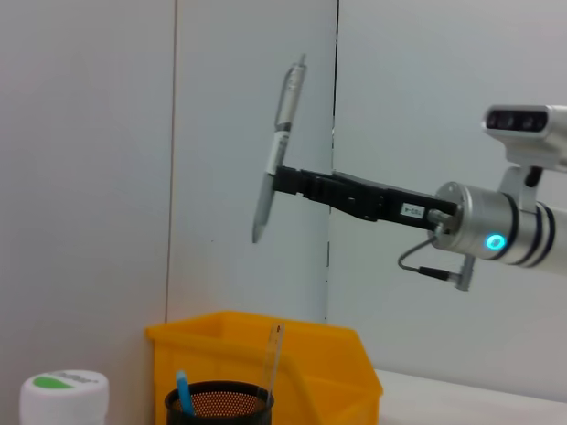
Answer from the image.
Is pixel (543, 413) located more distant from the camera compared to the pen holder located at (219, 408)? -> yes
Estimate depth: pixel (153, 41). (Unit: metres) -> about 0.59 metres
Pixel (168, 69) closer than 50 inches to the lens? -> yes
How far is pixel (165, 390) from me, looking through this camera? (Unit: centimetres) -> about 59 centimetres
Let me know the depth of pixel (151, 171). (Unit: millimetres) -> about 590 millimetres
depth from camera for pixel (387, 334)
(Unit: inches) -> about 36 inches
